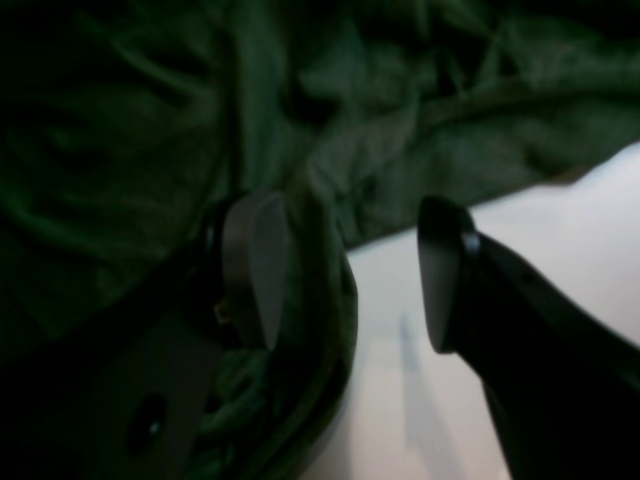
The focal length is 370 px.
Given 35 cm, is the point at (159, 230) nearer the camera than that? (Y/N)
Y
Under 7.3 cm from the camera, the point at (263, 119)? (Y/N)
N
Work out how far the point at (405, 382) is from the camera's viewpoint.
16.1 cm
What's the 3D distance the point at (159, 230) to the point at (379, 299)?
11.1 cm
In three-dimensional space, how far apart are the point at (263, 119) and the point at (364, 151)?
5.2 cm
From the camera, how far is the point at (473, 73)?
17.3 cm
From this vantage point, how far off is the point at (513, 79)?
16.5 cm
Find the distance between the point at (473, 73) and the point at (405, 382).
15.1 cm
